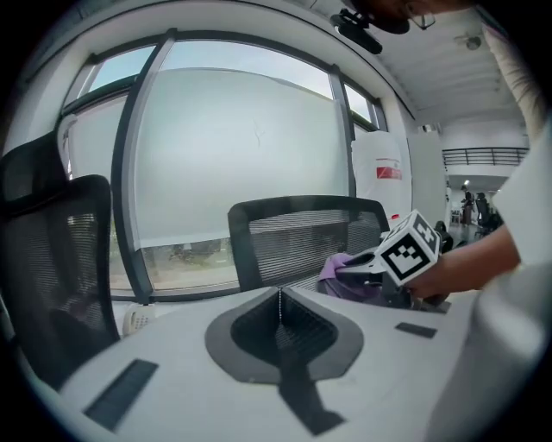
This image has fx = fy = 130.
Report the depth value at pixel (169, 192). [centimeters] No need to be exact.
63 cm
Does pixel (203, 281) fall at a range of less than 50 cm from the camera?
no
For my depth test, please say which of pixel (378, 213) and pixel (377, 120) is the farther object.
pixel (377, 120)
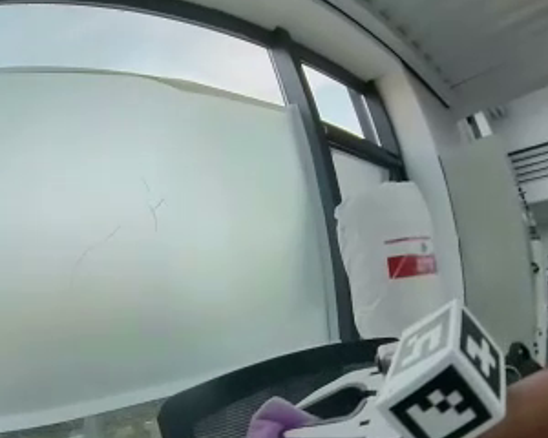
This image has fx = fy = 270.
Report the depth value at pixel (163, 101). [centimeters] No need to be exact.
109 cm
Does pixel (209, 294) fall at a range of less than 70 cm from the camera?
no
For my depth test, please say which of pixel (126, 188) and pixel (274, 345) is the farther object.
pixel (274, 345)
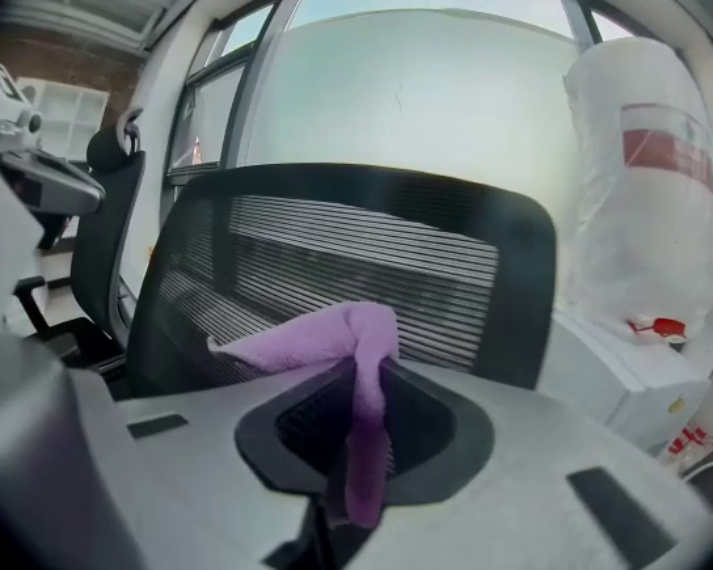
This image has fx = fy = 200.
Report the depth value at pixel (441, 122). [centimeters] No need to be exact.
54 cm
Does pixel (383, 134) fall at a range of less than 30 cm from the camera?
no
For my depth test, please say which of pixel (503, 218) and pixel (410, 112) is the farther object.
pixel (410, 112)
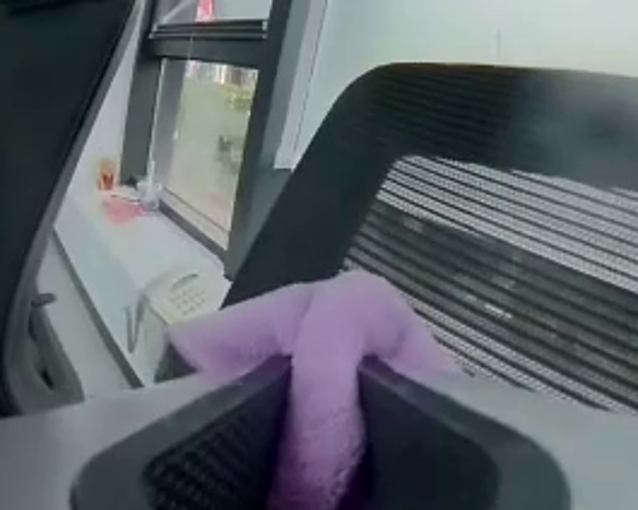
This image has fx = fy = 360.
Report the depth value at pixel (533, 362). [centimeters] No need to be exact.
11 cm
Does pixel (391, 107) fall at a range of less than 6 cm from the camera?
no
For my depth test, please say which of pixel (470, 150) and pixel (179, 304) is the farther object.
pixel (179, 304)
